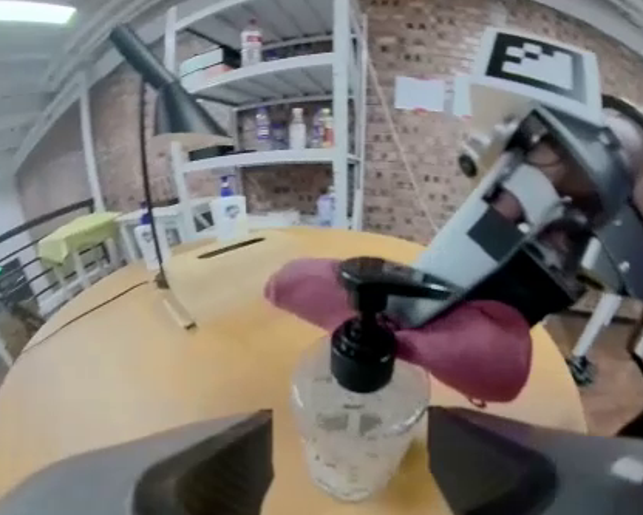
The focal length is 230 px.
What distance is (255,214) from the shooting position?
1.313 m

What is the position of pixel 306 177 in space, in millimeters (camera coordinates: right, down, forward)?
(-102, -546, 1575)

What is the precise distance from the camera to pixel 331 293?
4.84 inches

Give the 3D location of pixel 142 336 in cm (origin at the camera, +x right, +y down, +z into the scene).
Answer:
(-26.9, 10.7, 29.2)

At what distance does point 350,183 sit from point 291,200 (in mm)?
445

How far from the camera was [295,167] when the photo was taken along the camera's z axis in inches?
62.00

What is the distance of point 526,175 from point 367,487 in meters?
0.205

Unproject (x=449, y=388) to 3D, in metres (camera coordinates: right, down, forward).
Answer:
(0.136, 0.137, 0.200)

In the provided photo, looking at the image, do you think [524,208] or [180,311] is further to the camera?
[180,311]

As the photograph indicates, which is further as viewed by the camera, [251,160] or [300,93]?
[300,93]

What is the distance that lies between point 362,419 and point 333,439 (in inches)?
0.66

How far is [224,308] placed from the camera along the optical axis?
13.24 inches

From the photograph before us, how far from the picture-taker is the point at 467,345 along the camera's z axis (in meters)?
0.102

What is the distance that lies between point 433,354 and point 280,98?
168.7 centimetres

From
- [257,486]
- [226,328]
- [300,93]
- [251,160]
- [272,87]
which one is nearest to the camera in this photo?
[257,486]

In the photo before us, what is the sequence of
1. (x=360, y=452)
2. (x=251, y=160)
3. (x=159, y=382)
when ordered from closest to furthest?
(x=360, y=452), (x=159, y=382), (x=251, y=160)

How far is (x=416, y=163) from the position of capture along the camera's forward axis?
131.9 centimetres

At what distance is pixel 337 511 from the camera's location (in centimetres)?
10.6

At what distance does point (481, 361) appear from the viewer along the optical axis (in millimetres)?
97

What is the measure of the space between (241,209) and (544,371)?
690 millimetres

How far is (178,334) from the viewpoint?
0.975ft

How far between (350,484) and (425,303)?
0.115 meters

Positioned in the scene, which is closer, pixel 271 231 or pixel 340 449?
pixel 340 449
